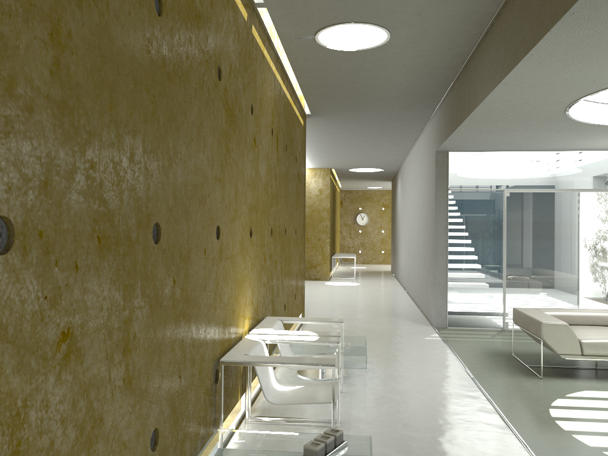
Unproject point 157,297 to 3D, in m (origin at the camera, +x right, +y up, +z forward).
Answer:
(-0.64, -0.30, 2.31)

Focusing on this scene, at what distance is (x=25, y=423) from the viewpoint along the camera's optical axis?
4.60 ft

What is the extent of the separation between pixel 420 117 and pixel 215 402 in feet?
21.1

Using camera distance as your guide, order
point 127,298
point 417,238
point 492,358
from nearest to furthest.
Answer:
1. point 127,298
2. point 492,358
3. point 417,238

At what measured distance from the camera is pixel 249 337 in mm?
3923

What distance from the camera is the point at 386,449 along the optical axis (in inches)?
140

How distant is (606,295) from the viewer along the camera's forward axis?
7770 millimetres

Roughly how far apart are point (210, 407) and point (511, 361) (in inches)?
161

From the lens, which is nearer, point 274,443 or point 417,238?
point 274,443

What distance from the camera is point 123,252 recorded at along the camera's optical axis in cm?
198

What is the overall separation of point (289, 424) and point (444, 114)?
493 cm

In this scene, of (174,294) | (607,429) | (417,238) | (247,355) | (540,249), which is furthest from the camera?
(417,238)

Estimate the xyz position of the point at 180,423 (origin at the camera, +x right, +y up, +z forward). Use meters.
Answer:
(-0.62, -0.97, 2.62)

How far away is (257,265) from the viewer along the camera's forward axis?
181 inches

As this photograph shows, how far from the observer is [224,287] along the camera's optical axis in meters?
3.46

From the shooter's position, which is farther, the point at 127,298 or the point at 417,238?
the point at 417,238

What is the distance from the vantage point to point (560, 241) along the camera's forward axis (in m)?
7.84

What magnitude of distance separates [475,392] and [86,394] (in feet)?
13.0

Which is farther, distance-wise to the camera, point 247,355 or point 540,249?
point 540,249

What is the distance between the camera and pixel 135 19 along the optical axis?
207 cm

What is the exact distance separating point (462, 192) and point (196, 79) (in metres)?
6.00

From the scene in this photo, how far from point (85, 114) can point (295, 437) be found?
2109 mm

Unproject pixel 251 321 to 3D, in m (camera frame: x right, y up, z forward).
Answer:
(-0.43, -0.77, 4.33)
